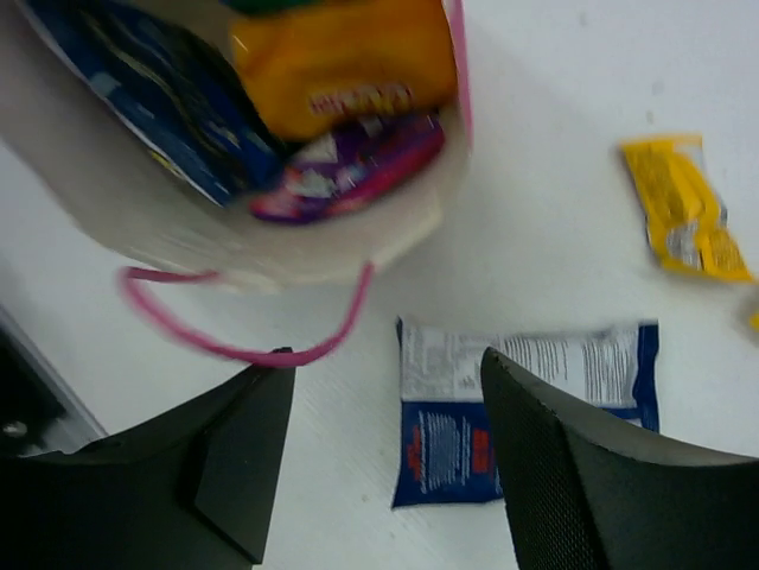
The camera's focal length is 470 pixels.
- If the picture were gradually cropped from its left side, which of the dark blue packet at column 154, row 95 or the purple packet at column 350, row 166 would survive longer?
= the purple packet
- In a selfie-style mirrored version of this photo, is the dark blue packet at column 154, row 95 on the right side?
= yes
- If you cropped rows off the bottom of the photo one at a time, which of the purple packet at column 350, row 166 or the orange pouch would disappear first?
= the purple packet
